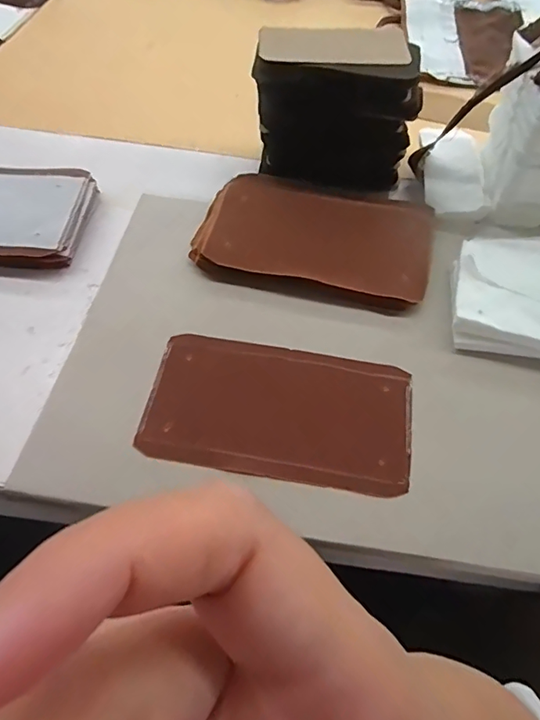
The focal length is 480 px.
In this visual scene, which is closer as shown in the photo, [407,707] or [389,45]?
[407,707]

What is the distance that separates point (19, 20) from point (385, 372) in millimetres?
840

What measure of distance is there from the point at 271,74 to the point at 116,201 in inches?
9.77

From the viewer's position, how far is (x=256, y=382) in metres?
0.509

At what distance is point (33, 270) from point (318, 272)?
1.004 feet

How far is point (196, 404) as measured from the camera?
500 millimetres

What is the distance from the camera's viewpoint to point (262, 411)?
505 millimetres

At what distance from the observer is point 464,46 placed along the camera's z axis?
0.728m

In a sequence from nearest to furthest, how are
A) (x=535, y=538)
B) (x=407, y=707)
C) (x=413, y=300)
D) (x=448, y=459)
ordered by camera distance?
(x=407, y=707), (x=535, y=538), (x=448, y=459), (x=413, y=300)

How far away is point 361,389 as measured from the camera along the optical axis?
49.4 centimetres

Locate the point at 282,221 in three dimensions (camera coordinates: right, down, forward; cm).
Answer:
(1.7, -16.6, 55.7)

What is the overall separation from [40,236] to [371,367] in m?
0.390

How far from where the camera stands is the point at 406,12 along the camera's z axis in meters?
0.743

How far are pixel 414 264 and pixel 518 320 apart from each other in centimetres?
12.3

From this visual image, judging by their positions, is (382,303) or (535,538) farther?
(382,303)

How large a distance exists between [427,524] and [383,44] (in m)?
0.490

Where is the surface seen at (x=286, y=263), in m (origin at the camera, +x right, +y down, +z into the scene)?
(0.020, -0.110, 0.531)

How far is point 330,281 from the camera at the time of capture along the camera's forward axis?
0.524 m

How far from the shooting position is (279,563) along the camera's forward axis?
0.089 meters

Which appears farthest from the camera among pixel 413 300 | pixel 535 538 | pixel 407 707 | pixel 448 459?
pixel 413 300

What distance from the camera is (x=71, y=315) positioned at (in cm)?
52.9

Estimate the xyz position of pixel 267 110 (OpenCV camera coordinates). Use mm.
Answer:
(-3, -294, 535)

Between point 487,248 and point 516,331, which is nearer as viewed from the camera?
point 516,331
